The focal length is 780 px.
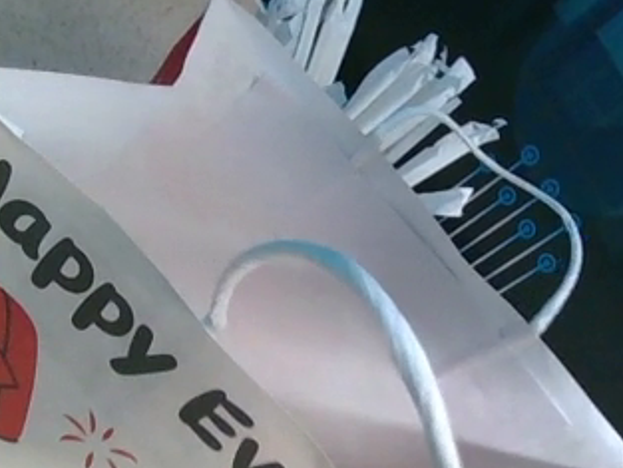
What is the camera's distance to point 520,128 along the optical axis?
0.714 metres

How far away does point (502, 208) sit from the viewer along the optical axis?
731 mm

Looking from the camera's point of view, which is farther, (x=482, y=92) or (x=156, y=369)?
(x=482, y=92)

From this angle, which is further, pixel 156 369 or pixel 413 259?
pixel 413 259

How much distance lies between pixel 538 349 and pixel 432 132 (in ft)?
0.749

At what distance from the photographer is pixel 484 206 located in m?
0.743

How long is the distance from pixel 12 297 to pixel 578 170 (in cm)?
58.7

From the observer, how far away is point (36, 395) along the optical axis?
0.653 feet

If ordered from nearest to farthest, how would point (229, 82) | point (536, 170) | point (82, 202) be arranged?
point (82, 202), point (229, 82), point (536, 170)

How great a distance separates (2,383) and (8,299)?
30 millimetres

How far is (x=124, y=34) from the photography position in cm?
63.9

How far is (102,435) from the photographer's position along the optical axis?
0.194 m

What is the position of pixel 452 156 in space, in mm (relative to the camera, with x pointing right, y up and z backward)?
(79, 42, -438)

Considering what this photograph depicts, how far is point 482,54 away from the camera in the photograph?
731 mm

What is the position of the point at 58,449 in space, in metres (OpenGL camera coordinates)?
(-0.067, -0.057, -0.205)

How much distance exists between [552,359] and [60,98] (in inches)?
6.53

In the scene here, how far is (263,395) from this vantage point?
0.164m

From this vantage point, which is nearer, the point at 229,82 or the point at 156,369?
the point at 156,369

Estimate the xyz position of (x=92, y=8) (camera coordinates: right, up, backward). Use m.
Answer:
(-0.168, 0.171, -0.632)

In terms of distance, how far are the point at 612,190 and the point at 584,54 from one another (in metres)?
0.118

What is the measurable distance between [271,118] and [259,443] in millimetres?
113

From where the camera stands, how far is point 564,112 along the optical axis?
687mm

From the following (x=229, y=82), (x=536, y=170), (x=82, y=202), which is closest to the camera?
(x=82, y=202)
